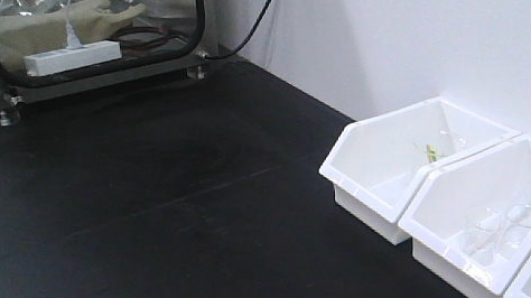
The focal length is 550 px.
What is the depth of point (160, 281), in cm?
65.0
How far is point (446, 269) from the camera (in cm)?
65.3
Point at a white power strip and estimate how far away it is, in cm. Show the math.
Location: (56, 61)
Opposite edges: (26, 67), (118, 49)
Span in pixels = √((118 − 26)² + (67 − 49)²) = 94 px
Real span ≈ 16.8 cm
Distance = focal length × real span / span in pixels = 550 × 16.8 / 94 = 98.3 cm
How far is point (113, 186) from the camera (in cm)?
81.3
